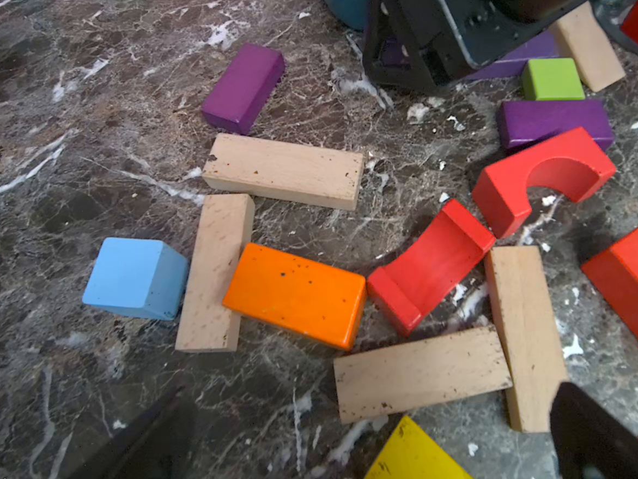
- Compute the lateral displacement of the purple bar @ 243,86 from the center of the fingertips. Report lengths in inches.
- 3.2 inches left
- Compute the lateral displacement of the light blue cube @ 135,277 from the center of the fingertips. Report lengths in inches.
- 4.2 inches left
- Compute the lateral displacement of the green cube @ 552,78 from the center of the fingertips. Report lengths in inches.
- 4.5 inches right
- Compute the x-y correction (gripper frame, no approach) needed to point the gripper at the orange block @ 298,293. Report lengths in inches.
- 1.3 inches left, 0.9 inches down
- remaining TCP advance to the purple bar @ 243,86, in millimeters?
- 176 millimeters
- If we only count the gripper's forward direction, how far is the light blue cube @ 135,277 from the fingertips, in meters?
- 0.071 meters
